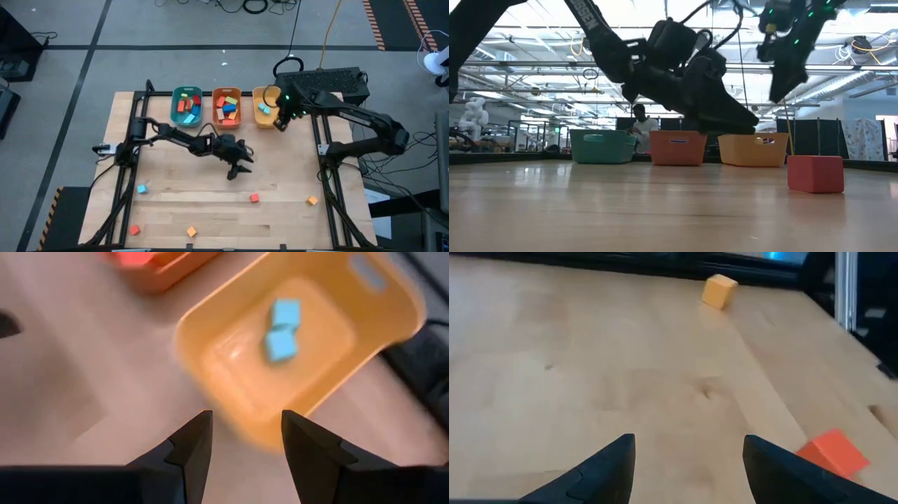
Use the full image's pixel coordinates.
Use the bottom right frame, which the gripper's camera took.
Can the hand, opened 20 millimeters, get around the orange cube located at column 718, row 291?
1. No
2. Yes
1. No

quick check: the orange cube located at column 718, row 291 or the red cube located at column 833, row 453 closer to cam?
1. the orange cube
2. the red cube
2. the red cube

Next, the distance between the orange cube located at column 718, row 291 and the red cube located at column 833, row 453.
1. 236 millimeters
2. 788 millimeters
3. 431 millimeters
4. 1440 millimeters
1. 236 millimeters

